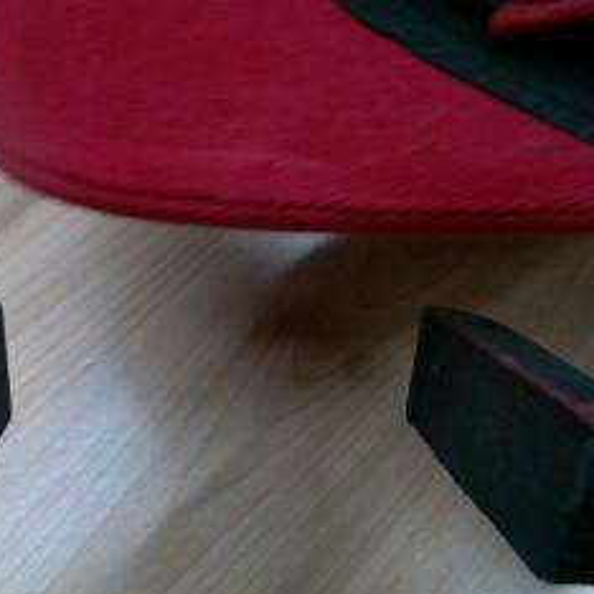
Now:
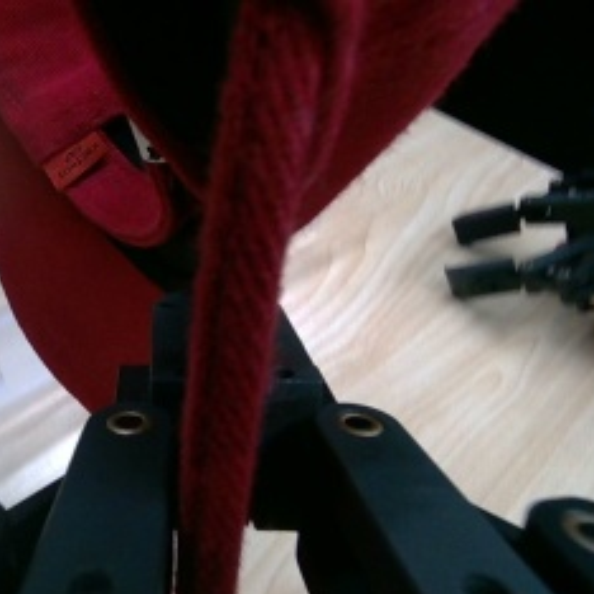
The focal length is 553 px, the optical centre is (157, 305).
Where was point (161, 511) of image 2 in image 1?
on the gripper
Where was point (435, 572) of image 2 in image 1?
on the gripper
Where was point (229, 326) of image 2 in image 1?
moved
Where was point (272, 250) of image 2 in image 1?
moved
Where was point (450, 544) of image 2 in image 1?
on the gripper
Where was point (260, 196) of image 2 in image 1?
moved
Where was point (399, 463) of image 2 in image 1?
on the gripper
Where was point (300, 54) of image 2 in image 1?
moved
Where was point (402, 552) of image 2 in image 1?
on the gripper
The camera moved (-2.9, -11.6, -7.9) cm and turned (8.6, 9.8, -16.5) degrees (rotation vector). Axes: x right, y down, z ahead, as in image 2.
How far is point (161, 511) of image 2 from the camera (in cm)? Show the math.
Match in image 1: it moves with the camera, so can't triangulate
Estimated depth ≈ 6.1 cm
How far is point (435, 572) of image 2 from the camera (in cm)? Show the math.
Match in image 1: it moves with the camera, so can't triangulate
Estimated depth ≈ 5.2 cm
